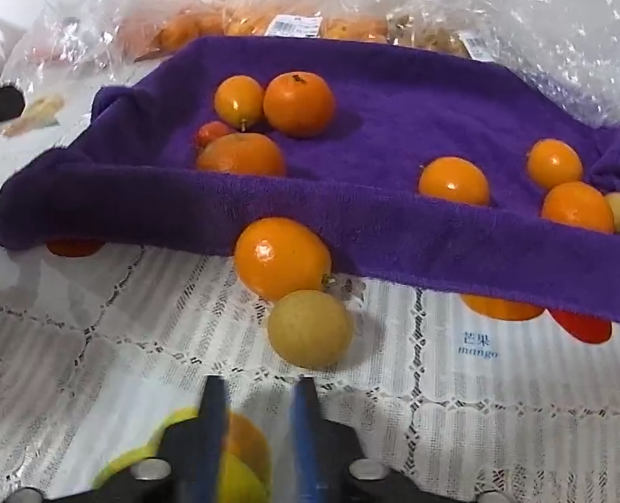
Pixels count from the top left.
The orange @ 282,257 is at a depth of 0.148 meters.
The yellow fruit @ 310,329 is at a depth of 0.129 meters.
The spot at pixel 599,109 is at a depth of 0.243 meters.
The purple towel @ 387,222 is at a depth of 0.156 meters.
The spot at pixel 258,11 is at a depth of 0.388 meters.
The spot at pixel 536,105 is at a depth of 0.281 meters.
